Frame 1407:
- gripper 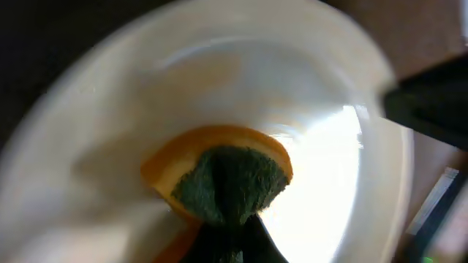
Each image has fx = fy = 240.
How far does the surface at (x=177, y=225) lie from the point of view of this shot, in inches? 4.0 inches.
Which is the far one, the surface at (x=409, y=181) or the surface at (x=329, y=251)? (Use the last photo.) The surface at (x=409, y=181).
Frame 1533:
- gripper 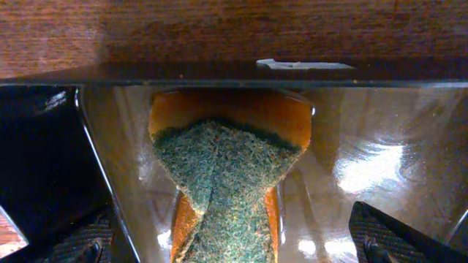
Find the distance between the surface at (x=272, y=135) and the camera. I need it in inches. 3.0 inches.
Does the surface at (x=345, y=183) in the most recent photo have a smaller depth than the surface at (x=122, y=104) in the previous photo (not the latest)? No.
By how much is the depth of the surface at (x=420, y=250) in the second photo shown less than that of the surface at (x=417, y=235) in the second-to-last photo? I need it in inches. 5.6 inches.
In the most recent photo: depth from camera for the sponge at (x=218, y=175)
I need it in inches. 3.1 inches.
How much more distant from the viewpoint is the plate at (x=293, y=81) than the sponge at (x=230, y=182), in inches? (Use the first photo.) 0.8 inches.
